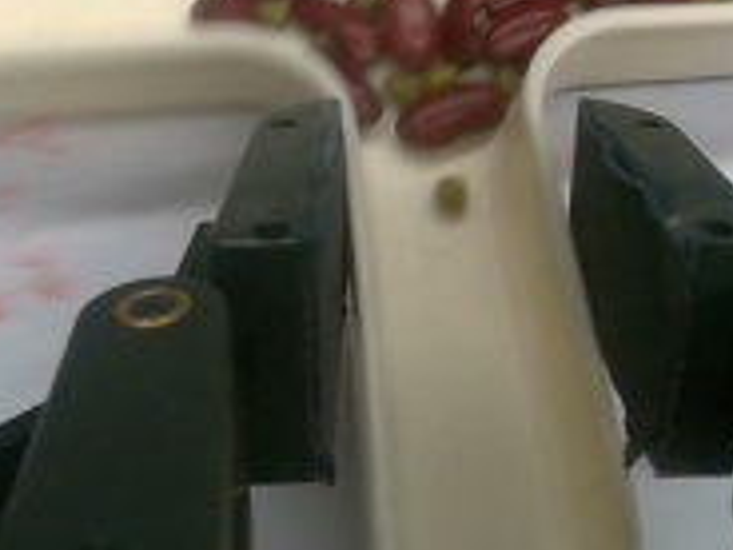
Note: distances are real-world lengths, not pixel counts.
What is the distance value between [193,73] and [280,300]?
5.2 centimetres

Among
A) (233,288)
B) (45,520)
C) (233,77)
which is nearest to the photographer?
(45,520)

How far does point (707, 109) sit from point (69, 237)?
96mm

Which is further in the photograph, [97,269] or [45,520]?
[97,269]

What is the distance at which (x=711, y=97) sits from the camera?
0.13m

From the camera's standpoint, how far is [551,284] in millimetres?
108

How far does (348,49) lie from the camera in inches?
4.63

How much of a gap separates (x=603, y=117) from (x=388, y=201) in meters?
0.03

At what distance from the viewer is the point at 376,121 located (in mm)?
115

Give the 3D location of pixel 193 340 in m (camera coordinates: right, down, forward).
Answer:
(-0.013, 0.005, 0.066)

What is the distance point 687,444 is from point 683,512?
0.04 meters

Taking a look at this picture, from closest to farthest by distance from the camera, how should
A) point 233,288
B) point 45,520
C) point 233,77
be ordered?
point 45,520 → point 233,288 → point 233,77

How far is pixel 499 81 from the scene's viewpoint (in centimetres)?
11.6

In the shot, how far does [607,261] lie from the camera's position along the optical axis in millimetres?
87

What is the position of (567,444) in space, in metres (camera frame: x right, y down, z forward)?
(0.024, 0.020, 0.103)

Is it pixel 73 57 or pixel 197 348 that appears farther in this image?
pixel 73 57

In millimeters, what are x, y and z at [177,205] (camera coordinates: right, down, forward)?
(-27, -10, 124)

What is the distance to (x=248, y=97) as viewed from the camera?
117 millimetres

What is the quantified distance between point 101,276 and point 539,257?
6.0 centimetres

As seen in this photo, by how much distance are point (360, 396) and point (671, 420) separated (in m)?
0.04

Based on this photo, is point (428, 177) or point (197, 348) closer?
point (197, 348)

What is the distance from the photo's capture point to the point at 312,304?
0.07 metres

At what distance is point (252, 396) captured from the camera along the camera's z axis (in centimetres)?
7.6
